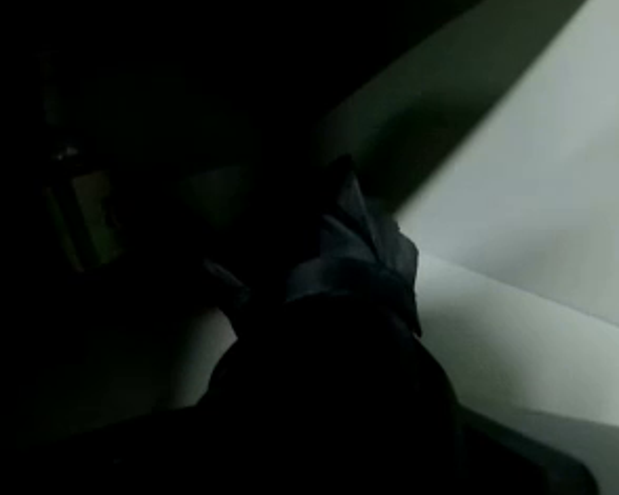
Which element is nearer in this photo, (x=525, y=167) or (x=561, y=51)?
(x=561, y=51)

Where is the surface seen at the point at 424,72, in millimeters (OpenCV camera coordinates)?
(69, -105, 169)

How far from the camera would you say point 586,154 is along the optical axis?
0.113m

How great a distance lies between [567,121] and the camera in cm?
11.4

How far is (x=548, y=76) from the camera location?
11.3cm

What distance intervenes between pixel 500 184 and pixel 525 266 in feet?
0.166

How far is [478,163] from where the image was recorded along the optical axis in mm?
164

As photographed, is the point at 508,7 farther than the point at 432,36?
No

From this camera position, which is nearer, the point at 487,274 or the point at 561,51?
the point at 561,51

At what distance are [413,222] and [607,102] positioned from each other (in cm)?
14.6

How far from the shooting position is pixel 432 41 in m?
0.155

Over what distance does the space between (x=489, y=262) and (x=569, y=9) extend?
145 millimetres

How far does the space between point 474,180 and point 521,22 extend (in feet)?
0.293

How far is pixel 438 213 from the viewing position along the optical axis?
8.04 inches

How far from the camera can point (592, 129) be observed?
0.106 metres

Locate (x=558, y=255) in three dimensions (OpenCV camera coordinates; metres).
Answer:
(0.132, 0.006, 0.142)

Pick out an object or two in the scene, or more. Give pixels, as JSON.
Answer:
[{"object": "umbrella", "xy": [342, 409]}]

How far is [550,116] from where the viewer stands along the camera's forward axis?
0.120m
